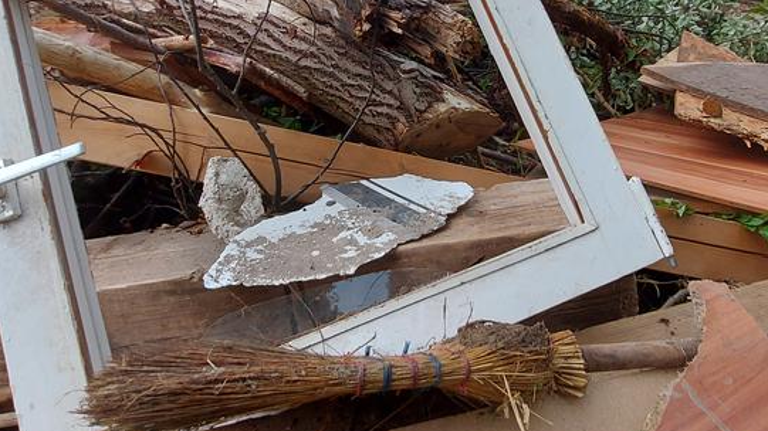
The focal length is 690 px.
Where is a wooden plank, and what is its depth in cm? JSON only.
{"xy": [138, 305], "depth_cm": 94.9}
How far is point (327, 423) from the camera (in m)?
0.697
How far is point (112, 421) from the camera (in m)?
0.603
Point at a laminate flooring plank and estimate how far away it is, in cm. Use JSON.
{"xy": [731, 169], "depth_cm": 135.8}
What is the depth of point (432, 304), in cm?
76.0
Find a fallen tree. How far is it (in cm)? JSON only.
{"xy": [305, 57], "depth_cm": 130.3}
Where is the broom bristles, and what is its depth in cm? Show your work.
Position in the image: (322, 379)
Opposite edges: (88, 396), (582, 357)
Size in the image = sqrt((582 - 88)**2 + (396 - 357)**2) = 496 px
Actual size ~ 45.4 cm
Depth = focal length * actual size / size in the image = 690 * 45.4 / 496 = 63.2 cm
